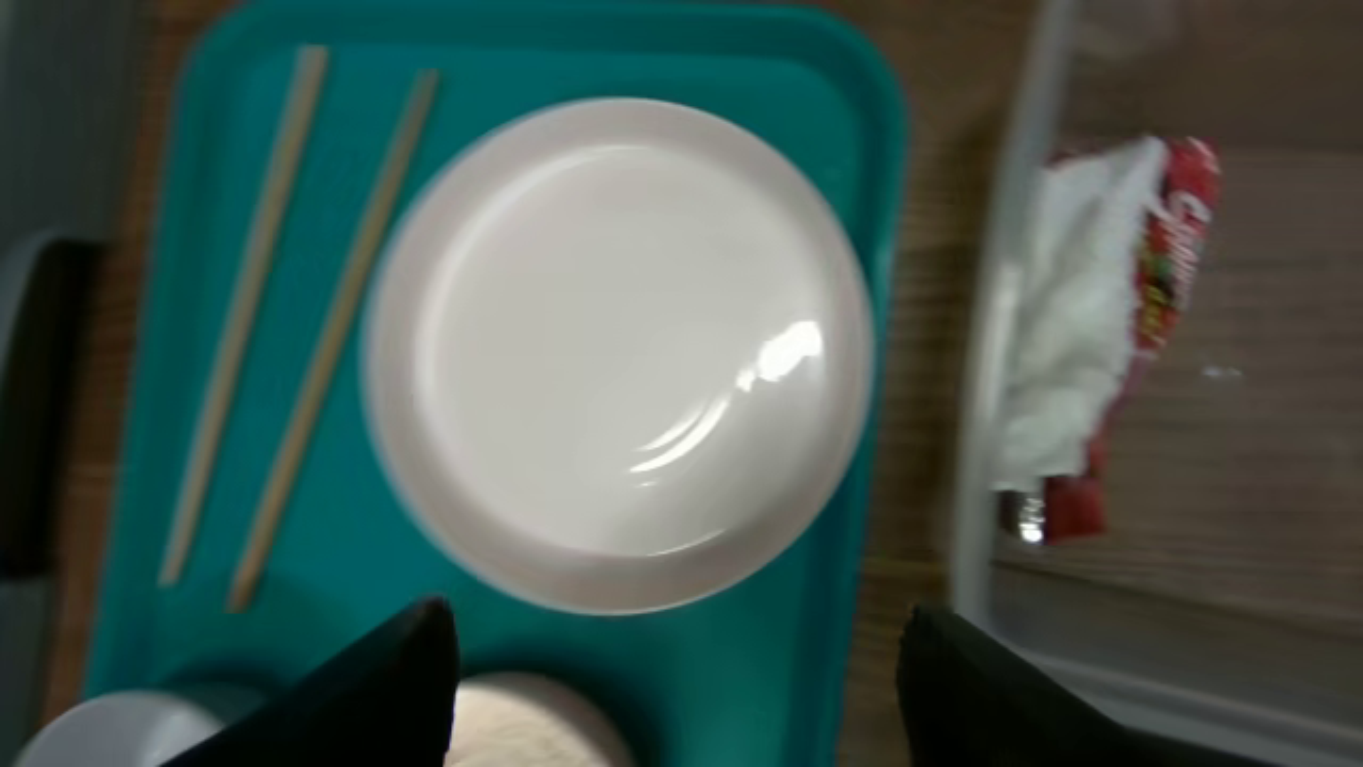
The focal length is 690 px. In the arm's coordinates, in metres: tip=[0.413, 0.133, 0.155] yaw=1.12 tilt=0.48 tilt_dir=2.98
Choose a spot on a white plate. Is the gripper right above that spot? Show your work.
White plate: pixel (618, 333)
Where the gripper would land: (739, 490)
Gap right in the image ≈ -0.047 m
Gap up in the image ≈ 0.057 m
Image right, in the arm's axes = (cos(yaw), sin(yaw)) = (cos(1.12), sin(1.12)) = (0.436, 0.900)
Image up, in the arm's axes = (-sin(yaw), cos(yaw)) = (-0.900, 0.436)
Move = gap right × image right + gap up × image up = -0.047 × (0.436, 0.900) + 0.057 × (-0.900, 0.436) = (-0.072, -0.017) m
Target = tip + move = (0.413, 0.133) + (-0.072, -0.017) = (0.341, 0.116) m
Distance to move = √((-0.072)² + (-0.017)²) = 0.074 m
Lined up (within 0.02 m)? 0.074 ≥ 0.02, so no
